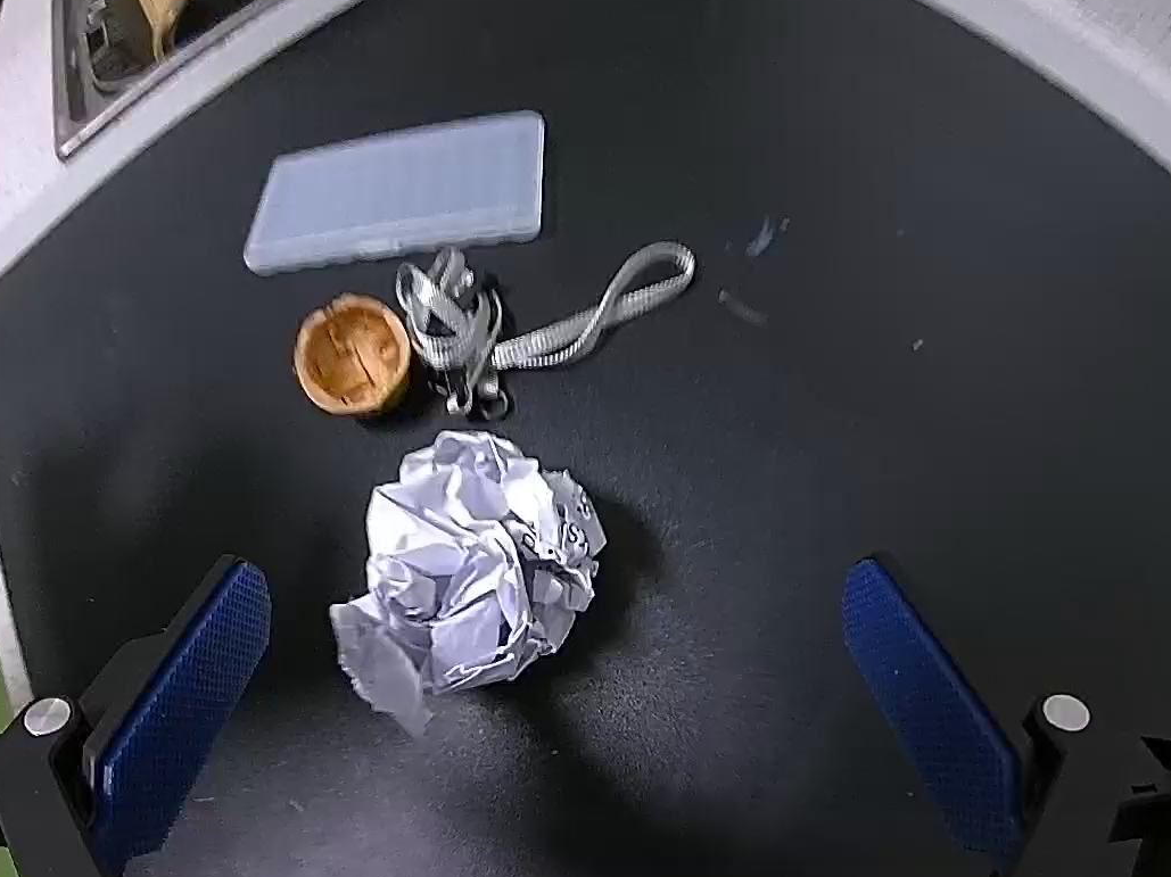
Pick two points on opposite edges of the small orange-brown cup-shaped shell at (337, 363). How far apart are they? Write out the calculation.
Physical size ≈ 3.4 cm
Endpoints: (297, 379), (407, 337)
Size in the image = √((407 − 297)² + (379 − 337)²) = 118 px
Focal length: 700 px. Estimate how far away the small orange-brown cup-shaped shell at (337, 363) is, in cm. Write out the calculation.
Distance = focal length × physical size ÷ size in the image = 700 × 3.4 ÷ 118 = 20.2 cm
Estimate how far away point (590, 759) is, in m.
0.14
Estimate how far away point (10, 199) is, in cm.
32.0
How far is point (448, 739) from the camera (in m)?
0.15
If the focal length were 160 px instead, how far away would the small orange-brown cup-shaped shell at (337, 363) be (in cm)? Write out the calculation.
Distance = focal length × physical size ÷ size in the image = 160 × 3.4 ÷ 118 = 4.6 cm
